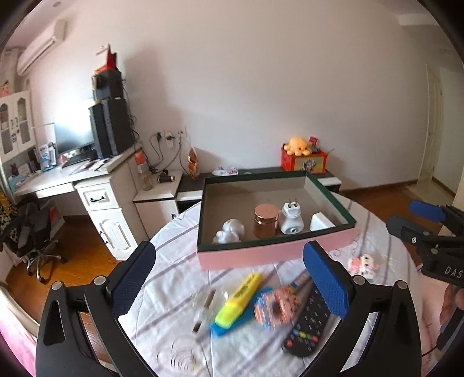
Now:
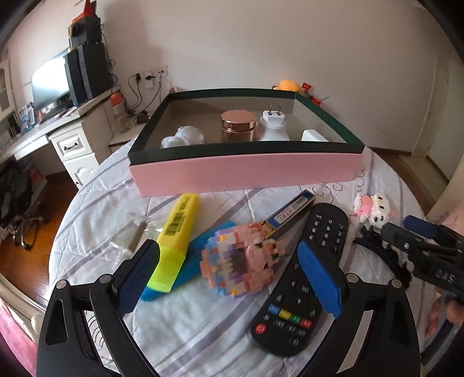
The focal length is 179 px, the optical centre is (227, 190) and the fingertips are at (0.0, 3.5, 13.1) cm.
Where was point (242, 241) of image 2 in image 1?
[278, 298]
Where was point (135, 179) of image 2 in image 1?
[199, 261]
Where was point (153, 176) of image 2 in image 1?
[213, 259]
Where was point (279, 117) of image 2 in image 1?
[296, 209]
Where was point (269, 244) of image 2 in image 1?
[292, 298]
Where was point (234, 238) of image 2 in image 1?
[274, 297]
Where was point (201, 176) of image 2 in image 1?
[245, 257]
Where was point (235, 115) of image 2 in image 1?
[264, 210]
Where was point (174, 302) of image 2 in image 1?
[237, 335]
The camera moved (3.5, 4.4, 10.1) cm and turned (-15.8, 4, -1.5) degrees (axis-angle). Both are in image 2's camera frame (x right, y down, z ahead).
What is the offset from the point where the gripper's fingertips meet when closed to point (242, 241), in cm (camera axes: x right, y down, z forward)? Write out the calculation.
Match in image 1: (278, 298)
Lens distortion: too large to triangulate
Depth ≈ 11.6 cm
Right of the camera = (x - centre x) × depth / focal length = (242 - 227) × 11.6 / 179 = 1.0 cm
Down from the camera = (y - centre y) × depth / focal length = (241 - 190) × 11.6 / 179 = 3.3 cm
From the fingertips = (right, down, depth) - fingertips = (1.0, 3.3, 11.6) - (0.0, 3.5, 13.1) = (1.0, -0.2, -1.5) cm
If I closed now, would that point be between the fingertips? yes
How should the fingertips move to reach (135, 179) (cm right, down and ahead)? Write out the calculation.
Match in image 1: (199, 261)
Lens distortion: too large to triangulate
Depth ≈ 17.2 cm
Right of the camera ≈ -9.8 cm
Down from the camera ≈ -1.2 cm
From the fingertips = (right, down, depth) - fingertips = (-9.8, -1.2, 17.2) - (0.0, 3.5, 13.1) = (-9.8, -4.7, 4.1) cm
If I closed now, would that point be between the fingertips? no
